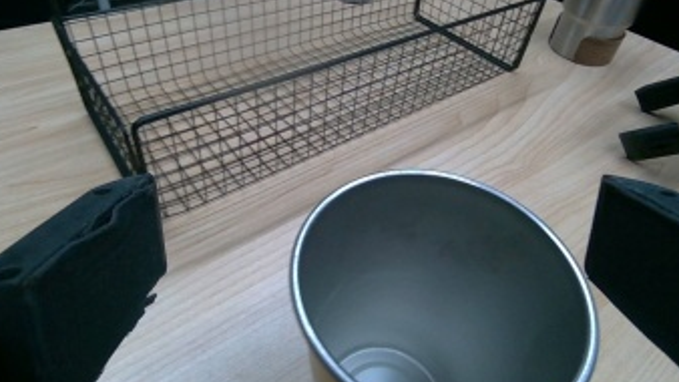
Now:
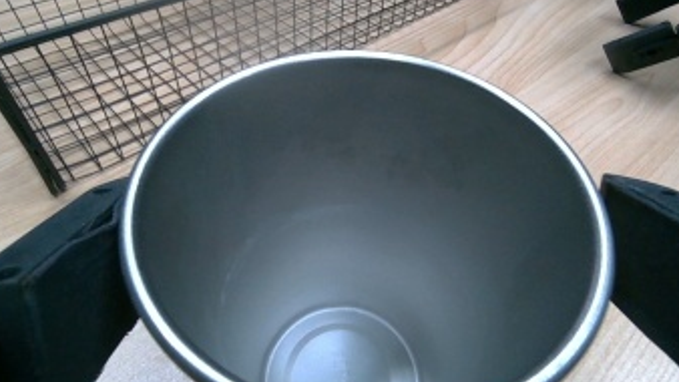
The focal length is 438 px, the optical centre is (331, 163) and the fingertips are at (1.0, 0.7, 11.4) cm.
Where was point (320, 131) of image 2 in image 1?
[397, 223]
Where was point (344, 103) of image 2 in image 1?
[416, 204]
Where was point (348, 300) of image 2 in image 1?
[393, 343]
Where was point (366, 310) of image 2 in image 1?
[406, 354]
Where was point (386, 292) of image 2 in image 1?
[425, 341]
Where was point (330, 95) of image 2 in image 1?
[408, 199]
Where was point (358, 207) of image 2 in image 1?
[414, 276]
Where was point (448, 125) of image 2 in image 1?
[489, 228]
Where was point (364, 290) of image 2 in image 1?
[407, 337]
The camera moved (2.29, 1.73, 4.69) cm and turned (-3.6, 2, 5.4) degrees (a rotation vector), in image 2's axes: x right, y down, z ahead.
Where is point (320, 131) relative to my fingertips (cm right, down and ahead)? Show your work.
Same point in image 1: (397, 223)
Lens distortion: small
Without the rotation = (397, 223) rotated by (3.6, -2, -5.4) degrees = (385, 189)
Parallax in x = 385 - 320 = 65 px
Pixels from centre = 385 - 331 = 54 px
Depth = (focal length * move right - pixels from centre * move ahead) / parallax = (438 * 2.29 - 54 * 4.69) / 65 = (1003.02 - 253.26) / 65 = 749.76 / 65 = 11.5 cm
Right of the camera = (x - centre x) * depth / focal length = (320 - 331) * 11.5 / 438 = -0.3 cm
Down from the camera = (y - centre y) * depth / focal length = (131 - 163) * 11.5 / 438 = -0.8 cm
From the fingertips = (right, down, depth) - fingertips = (-0.3, -0.8, 11.5) - (1.0, 0.7, 11.4) = (-1.3, -1.5, 0.1) cm
Would the fingertips close on that exact spot? maybe
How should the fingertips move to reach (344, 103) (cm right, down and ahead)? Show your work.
Same point in image 1: (416, 204)
Lens distortion: small
Without the rotation = (416, 204) rotated by (3.6, -2, -5.4) degrees = (402, 169)
Parallax in y = 169 - 103 = 66 px
Pixels from centre = 169 - 163 = 6 px
Depth = (focal length * move down - pixels from centre * move ahead) / parallax = (438 * 1.73 - 6 * 4.69) / 66 = (757.74 - 28.14) / 66 = 729.6 / 66 = 11.1 cm
Right of the camera = (x - centre x) * depth / focal length = (344 - 331) * 11.1 / 438 = 0.3 cm
Down from the camera = (y - centre y) * depth / focal length = (103 - 163) * 11.1 / 438 = -1.5 cm
From the fingertips = (right, down, depth) - fingertips = (0.3, -1.5, 11.1) - (1.0, 0.7, 11.4) = (-0.7, -2.2, -0.3) cm
Would the fingertips close on that exact spot? no
